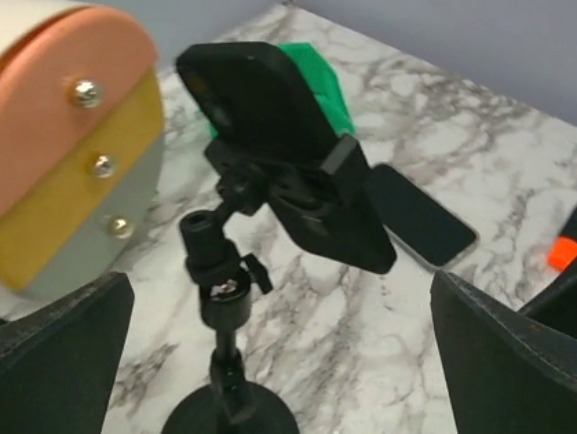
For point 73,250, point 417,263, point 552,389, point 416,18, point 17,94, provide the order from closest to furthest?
1. point 552,389
2. point 17,94
3. point 73,250
4. point 417,263
5. point 416,18

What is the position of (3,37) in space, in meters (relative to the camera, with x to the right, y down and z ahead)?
(-0.187, -0.118, 0.358)

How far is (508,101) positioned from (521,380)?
2.385 ft

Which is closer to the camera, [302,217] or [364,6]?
[302,217]

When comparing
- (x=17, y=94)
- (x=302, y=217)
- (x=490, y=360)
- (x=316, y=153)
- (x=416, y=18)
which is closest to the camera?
(x=490, y=360)

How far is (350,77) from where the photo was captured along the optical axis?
767mm

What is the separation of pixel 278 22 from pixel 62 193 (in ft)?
1.83

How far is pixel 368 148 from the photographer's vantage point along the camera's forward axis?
26.39 inches

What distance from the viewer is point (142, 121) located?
19.58 inches

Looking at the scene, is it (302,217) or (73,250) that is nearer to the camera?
(302,217)

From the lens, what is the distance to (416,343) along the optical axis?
49.2 centimetres

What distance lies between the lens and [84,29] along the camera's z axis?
38.7 centimetres

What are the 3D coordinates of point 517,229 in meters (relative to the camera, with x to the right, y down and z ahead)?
(0.251, 0.014, 0.583)

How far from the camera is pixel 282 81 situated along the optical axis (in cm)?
21.4

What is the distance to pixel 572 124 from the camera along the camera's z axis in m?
0.73

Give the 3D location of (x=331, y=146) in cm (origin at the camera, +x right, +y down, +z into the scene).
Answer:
(1.9, -3.1, 23.8)

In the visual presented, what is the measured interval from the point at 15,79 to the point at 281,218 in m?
0.19

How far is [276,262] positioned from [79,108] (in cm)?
24.4

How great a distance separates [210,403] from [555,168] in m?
0.49

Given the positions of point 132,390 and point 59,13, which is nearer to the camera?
point 59,13

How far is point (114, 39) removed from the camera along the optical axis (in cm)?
41.9

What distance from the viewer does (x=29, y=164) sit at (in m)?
0.37

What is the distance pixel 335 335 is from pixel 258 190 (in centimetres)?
26.7
